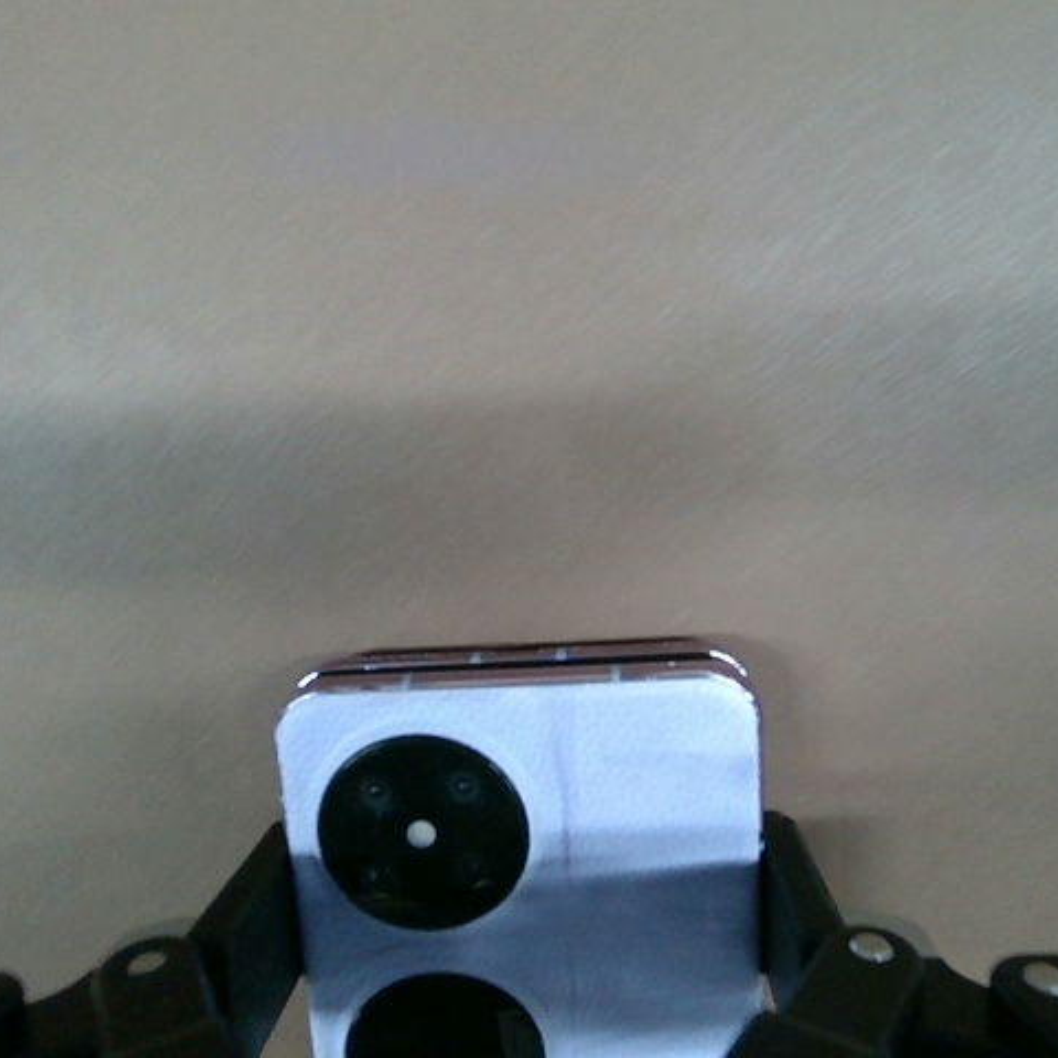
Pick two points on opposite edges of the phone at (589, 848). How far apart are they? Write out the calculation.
Actual size ~ 7.0 cm
Opposite edges: (290, 852), (758, 847)
Apparent size = sqrt((758 - 290)**2 + (852 - 847)**2) = 468 px
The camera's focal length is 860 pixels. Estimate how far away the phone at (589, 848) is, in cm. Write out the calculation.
Distance = focal length * actual size / apparent size = 860 * 7.0 / 468 = 12.9 cm
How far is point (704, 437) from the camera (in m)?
0.137
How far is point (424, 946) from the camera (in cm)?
13.0
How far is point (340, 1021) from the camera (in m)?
0.132
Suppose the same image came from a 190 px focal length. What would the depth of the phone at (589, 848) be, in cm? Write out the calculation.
Distance = focal length * actual size / apparent size = 190 * 7.0 / 468 = 2.8 cm
